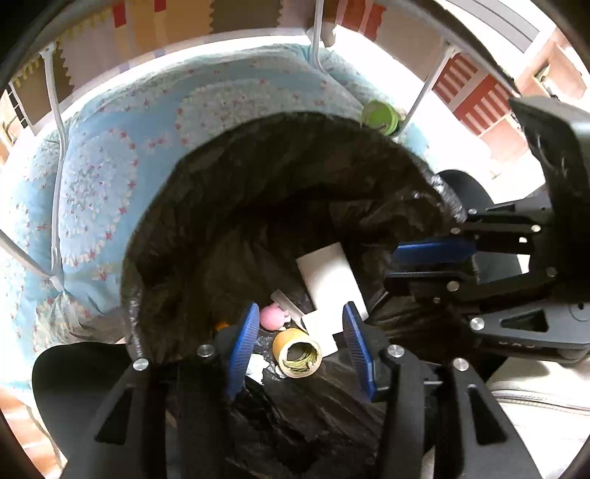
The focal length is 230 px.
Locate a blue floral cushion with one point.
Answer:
(110, 155)

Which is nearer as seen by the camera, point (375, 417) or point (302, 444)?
point (302, 444)

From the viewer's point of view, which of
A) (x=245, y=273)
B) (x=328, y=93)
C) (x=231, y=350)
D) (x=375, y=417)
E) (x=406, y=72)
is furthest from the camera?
(x=406, y=72)

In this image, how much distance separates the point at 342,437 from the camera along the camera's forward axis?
0.371 feet

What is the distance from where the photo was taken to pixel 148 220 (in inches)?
3.54

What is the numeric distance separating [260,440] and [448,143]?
718mm

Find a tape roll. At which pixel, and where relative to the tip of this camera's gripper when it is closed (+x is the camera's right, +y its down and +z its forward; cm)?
(297, 352), offset (-0.4, 7.6, 10.2)

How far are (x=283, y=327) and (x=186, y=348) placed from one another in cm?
13.8

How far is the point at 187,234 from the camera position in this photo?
0.407ft

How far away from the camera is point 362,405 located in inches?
5.98

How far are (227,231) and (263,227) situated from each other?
0.047m

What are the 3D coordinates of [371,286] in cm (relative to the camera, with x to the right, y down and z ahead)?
(8.2, 4.1, 25.4)

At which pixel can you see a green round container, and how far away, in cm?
(379, 117), 35.7 cm

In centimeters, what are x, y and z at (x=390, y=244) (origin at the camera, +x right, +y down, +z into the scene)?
(9.0, -0.7, 21.6)

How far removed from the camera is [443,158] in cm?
44.8

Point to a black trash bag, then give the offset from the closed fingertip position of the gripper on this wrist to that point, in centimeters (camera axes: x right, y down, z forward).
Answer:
[229,206], offset (-5.1, -6.7, 2.3)

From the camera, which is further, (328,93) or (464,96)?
(328,93)

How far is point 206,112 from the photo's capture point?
294mm

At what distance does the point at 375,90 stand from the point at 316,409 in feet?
2.148

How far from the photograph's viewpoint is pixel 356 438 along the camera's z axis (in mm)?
111

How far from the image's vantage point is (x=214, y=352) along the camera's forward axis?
0.076m
